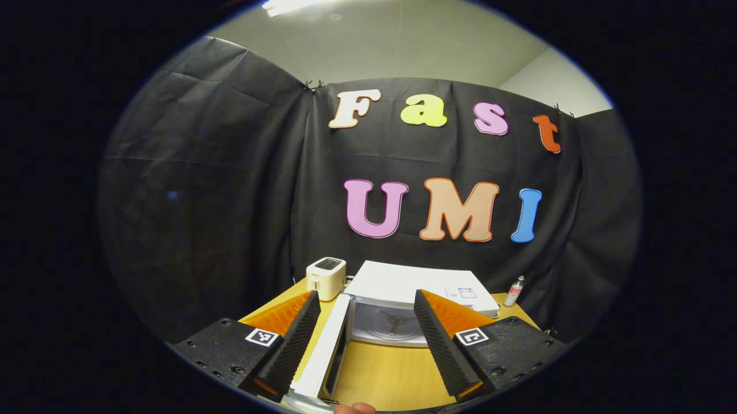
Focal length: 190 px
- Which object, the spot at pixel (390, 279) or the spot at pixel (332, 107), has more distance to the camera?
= spot at pixel (332, 107)
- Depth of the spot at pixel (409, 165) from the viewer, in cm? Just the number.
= 79.1
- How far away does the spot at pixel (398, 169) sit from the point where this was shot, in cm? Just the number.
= 80.5
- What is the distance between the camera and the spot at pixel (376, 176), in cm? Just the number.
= 83.4
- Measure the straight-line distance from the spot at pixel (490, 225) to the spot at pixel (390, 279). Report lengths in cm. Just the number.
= 54.5
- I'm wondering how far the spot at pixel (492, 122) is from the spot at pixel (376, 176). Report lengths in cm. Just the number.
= 69.5
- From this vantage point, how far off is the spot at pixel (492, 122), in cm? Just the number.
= 66.5
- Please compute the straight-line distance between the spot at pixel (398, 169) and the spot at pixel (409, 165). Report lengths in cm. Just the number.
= 5.3
